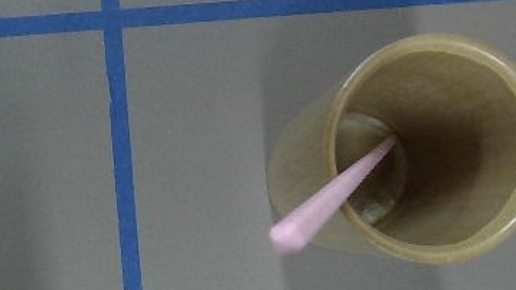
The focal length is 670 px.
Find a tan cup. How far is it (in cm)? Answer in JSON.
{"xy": [460, 182], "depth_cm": 28.8}
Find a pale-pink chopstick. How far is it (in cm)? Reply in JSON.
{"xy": [290, 234], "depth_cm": 15.2}
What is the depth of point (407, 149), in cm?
34.8
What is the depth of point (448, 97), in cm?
27.6
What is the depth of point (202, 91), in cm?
35.7
